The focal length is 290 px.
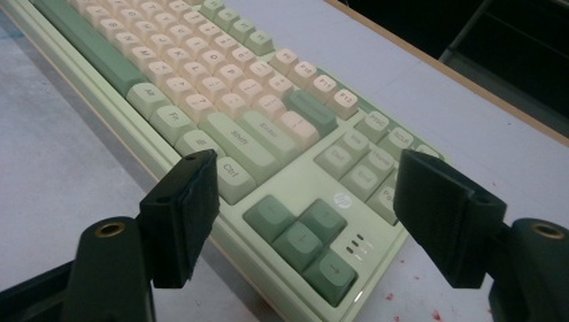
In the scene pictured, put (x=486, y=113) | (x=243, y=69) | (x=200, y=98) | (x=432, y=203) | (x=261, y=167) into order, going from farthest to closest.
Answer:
(x=486, y=113), (x=243, y=69), (x=200, y=98), (x=261, y=167), (x=432, y=203)

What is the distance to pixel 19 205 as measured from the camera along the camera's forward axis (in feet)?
0.443

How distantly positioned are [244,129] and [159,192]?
0.346ft

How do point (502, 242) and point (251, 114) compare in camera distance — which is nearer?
point (502, 242)

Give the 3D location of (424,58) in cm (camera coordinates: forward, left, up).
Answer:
(42.9, -20.8, 15.2)

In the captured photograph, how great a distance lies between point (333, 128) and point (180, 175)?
130 millimetres

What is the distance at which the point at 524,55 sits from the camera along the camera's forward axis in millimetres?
1291

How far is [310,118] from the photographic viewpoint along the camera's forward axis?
18.6 cm

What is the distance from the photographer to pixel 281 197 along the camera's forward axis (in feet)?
0.497

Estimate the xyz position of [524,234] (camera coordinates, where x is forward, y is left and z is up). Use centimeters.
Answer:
(6.2, -5.2, -1.6)

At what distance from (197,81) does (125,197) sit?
8.4 cm

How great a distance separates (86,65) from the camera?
0.179 metres

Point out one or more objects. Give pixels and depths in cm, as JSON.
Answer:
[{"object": "arrow keys", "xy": [302, 235], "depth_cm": 13.3}]

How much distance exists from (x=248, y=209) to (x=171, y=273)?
7.3 cm

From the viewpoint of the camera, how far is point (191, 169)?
0.083 meters

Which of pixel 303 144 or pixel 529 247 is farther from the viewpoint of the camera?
pixel 303 144

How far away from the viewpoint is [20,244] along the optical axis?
0.410 feet

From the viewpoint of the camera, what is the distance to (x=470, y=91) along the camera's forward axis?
37.2cm
